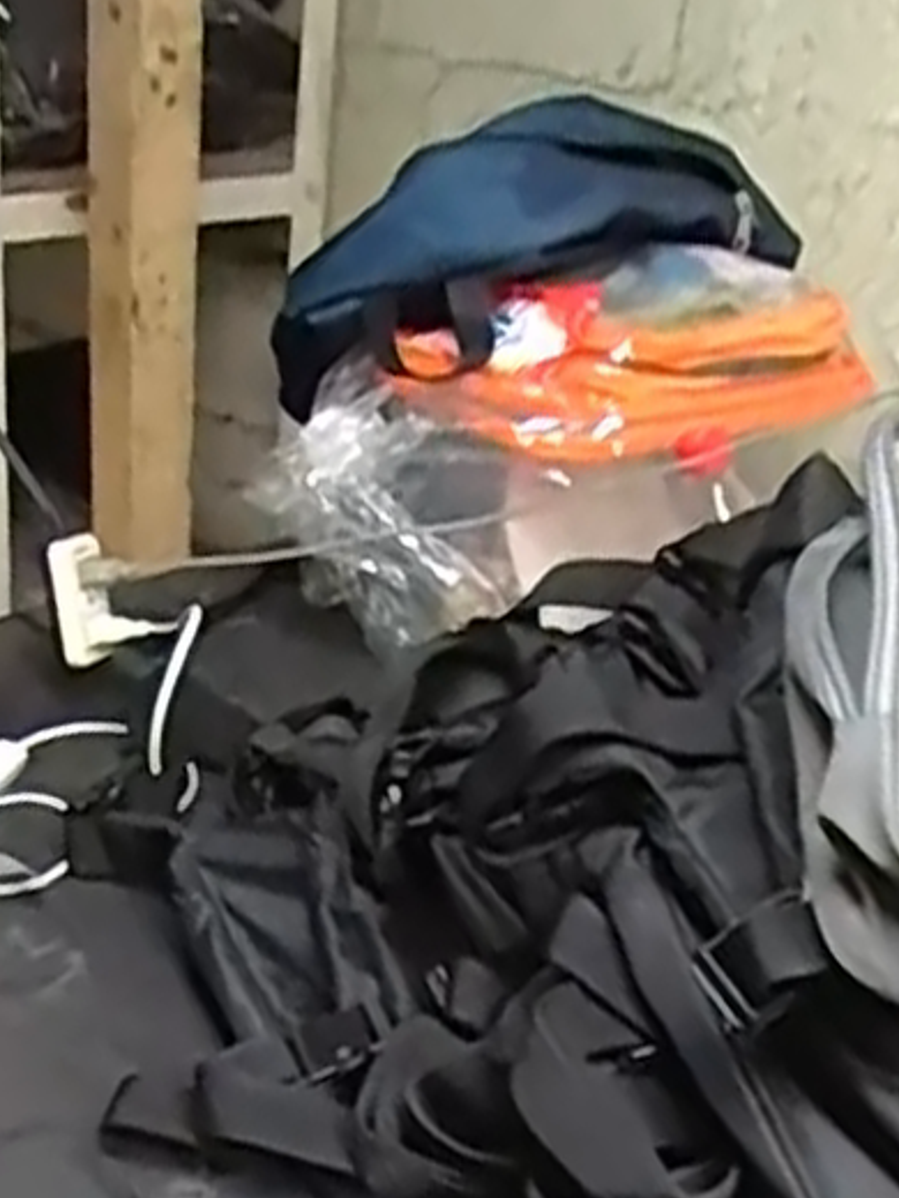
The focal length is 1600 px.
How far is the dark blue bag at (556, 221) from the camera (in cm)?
107.3
